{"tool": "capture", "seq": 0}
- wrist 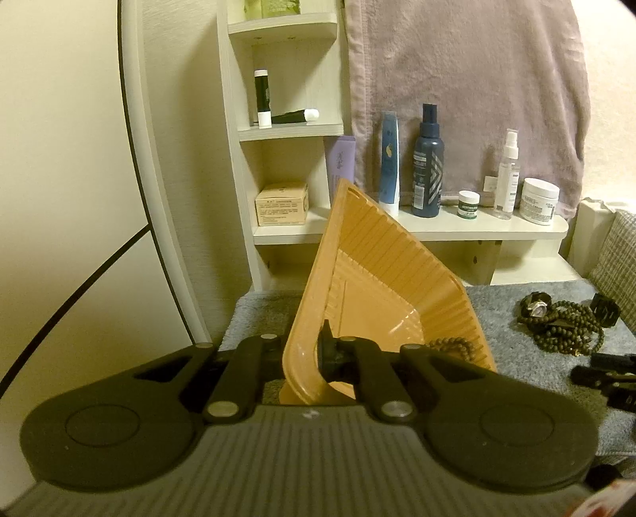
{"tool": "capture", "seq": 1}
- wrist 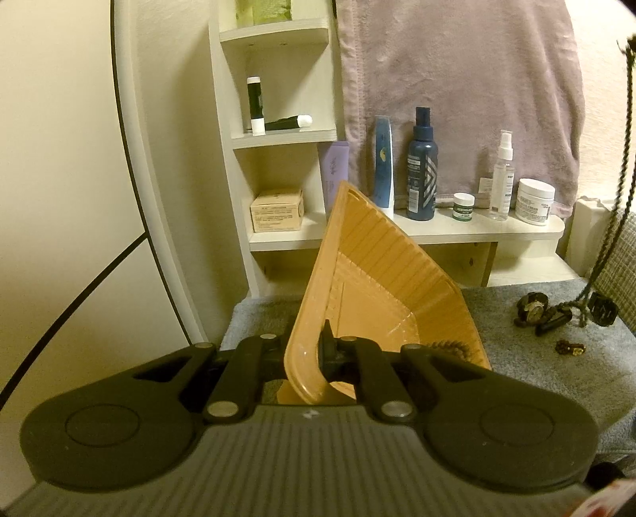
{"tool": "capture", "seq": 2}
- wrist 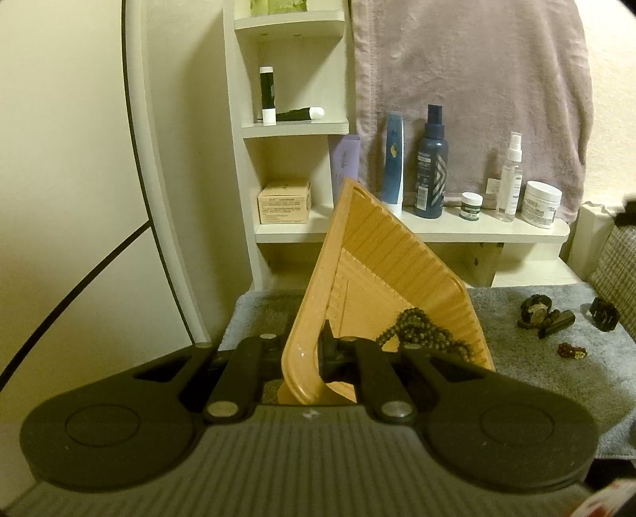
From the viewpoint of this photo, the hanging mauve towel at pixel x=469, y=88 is 0.32 m away.
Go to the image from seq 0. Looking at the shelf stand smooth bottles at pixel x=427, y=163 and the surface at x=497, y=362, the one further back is the shelf stand smooth bottles at pixel x=427, y=163.
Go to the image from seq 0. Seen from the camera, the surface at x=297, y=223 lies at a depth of 0.39 m.
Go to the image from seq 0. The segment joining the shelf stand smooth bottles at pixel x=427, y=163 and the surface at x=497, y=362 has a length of 0.26 m.
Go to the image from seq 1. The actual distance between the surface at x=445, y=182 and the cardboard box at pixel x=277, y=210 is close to 0.25 m.
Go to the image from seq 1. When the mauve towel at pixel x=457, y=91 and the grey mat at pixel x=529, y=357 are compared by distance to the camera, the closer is the grey mat.
